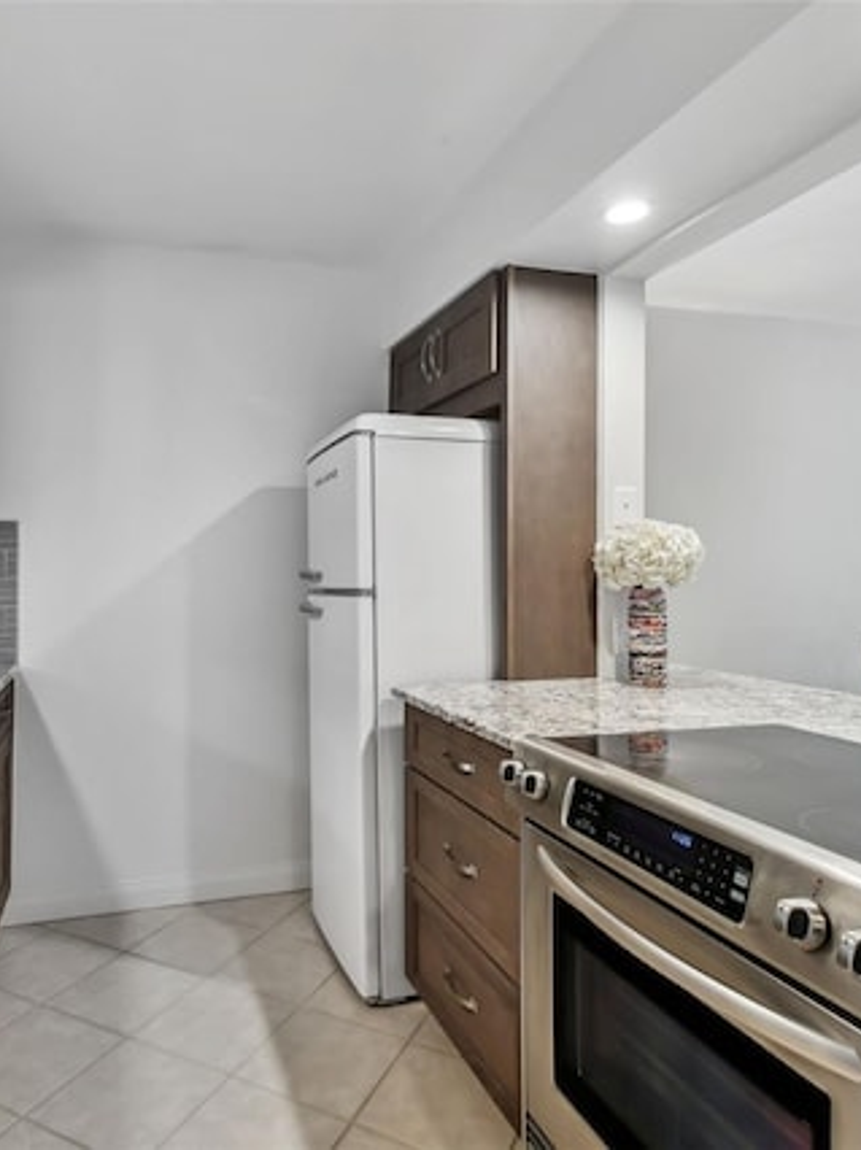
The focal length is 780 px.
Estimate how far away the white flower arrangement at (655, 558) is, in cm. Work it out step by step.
Edge pixels: (593, 553), (704, 555)
Actual span ≈ 30.3 cm
Span in the image = √((704 − 593)² + (555 − 553)²) = 111 px
Distance = focal length × actual span ÷ span in the image = 780 × 30.3 ÷ 111 = 212.9 cm
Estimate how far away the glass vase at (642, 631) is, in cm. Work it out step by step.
Edge pixels: (646, 587), (643, 687)
Actual span ≈ 27.5 cm
Span in the image = √((646 − 643)² + (687 − 587)²) = 100 px
Distance = focal length × actual span ÷ span in the image = 780 × 27.5 ÷ 100 = 214.5 cm
